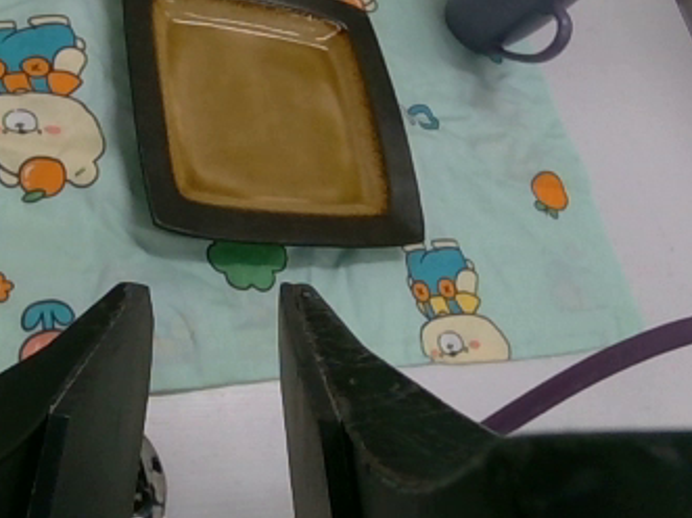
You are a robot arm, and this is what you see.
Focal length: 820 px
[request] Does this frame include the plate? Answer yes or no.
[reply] yes
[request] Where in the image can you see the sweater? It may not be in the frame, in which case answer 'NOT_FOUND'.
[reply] NOT_FOUND
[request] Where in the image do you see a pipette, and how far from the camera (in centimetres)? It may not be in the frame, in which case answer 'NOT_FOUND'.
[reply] NOT_FOUND
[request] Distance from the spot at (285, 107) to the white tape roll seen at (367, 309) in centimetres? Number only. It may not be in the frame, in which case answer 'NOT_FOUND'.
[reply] NOT_FOUND
